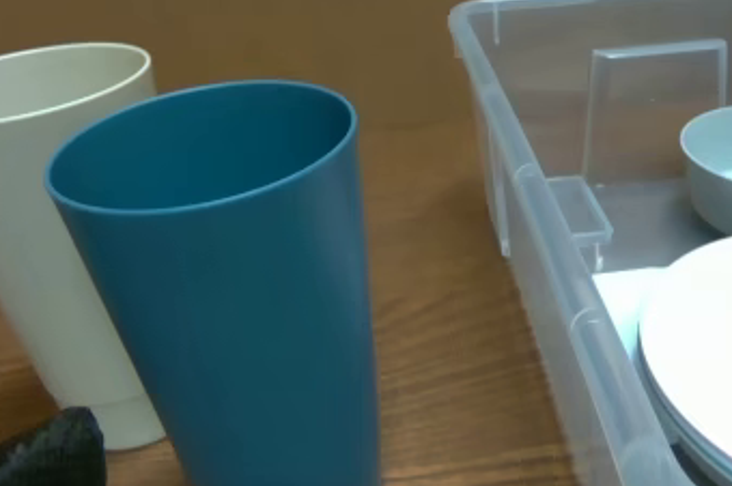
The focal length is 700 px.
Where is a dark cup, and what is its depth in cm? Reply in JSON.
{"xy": [171, 188], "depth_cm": 24.7}
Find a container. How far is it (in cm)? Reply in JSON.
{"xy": [601, 65], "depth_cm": 45.9}
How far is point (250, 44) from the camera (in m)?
0.577
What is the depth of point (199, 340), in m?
0.193
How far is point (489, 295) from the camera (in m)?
0.404
